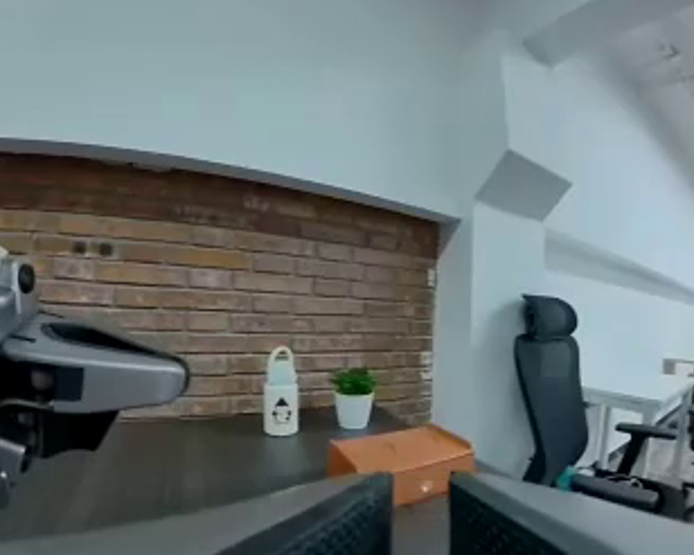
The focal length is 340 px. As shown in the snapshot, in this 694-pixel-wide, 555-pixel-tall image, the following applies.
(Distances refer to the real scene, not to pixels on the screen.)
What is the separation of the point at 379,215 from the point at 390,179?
0.163 metres

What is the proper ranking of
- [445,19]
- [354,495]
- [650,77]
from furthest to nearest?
[650,77] → [445,19] → [354,495]

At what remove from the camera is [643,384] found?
126.7cm

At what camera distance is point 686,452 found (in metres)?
1.276

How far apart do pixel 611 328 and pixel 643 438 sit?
1274 mm

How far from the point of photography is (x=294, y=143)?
94.0cm

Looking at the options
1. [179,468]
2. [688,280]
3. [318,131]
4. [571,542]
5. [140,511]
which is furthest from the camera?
[688,280]

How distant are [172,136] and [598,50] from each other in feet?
9.384

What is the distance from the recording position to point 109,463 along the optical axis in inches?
23.27

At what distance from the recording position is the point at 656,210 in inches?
84.07

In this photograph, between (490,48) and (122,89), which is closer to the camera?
(122,89)

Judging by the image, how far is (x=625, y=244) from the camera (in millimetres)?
1776

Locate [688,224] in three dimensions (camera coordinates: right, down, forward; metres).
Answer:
(3.632, -0.674, 2.571)

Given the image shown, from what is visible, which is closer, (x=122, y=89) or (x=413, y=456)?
(x=413, y=456)

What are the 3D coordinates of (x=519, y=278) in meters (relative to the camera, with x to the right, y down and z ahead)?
(0.655, -0.003, 1.195)

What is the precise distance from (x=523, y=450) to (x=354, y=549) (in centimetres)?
143.1

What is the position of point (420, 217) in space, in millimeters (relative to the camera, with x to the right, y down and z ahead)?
(260, -220, 1210)

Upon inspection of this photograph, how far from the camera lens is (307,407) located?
1049 mm

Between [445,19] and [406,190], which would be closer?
[406,190]

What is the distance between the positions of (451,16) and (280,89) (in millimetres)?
887

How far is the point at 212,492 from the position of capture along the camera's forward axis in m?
0.535

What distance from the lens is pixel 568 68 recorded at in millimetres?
1679

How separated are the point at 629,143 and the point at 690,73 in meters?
0.887
